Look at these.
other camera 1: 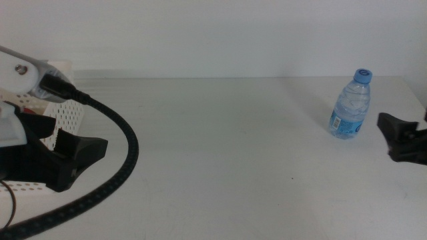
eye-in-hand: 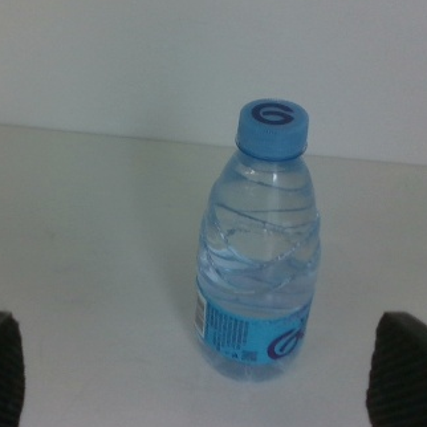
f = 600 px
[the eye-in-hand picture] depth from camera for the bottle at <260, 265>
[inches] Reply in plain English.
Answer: 11.3in.
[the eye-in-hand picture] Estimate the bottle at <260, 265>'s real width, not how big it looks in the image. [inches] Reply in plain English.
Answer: 2.3in wide.
